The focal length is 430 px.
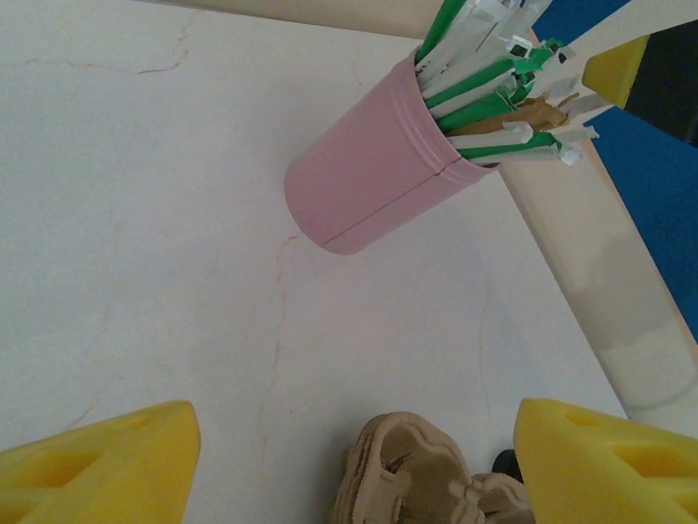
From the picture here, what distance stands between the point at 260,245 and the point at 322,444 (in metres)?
0.16

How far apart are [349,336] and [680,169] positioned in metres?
0.53

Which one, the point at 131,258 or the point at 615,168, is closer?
the point at 131,258

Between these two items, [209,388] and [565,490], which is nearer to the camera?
[565,490]

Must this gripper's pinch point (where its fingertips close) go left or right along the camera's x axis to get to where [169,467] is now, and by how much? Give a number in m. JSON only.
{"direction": "left", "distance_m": 0.036}

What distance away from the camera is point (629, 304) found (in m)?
0.66

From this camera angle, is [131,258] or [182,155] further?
[182,155]

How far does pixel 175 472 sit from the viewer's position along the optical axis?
83 millimetres

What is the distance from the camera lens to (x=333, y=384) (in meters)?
0.34

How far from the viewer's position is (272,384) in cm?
30.7

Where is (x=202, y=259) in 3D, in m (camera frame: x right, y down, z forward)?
(-0.105, -0.002, 0.306)

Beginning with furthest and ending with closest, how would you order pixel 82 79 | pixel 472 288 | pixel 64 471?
pixel 472 288, pixel 82 79, pixel 64 471

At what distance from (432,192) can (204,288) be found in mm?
175

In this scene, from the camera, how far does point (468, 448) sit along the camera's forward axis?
41.4 cm

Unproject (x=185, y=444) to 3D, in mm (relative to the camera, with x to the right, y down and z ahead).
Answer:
(-34, 38, 88)

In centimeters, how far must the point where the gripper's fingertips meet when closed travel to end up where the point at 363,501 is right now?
19.3

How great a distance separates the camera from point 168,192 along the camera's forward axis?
1.011 ft

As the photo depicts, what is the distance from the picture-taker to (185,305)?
0.943ft

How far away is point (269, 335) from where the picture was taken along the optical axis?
32.0cm

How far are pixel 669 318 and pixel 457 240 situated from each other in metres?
0.37

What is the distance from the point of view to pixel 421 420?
30.5 cm

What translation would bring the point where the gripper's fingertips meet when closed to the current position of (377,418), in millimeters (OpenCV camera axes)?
(18, 73, 200)

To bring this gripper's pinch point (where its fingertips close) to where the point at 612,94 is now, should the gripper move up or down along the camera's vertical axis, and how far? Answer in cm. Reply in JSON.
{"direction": "up", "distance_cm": 12.4}

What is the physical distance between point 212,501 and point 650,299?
0.67 metres

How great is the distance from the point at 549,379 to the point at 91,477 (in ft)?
1.95

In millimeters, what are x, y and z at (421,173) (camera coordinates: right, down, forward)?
(49, -60, 293)

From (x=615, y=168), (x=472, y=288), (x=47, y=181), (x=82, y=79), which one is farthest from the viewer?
(x=615, y=168)
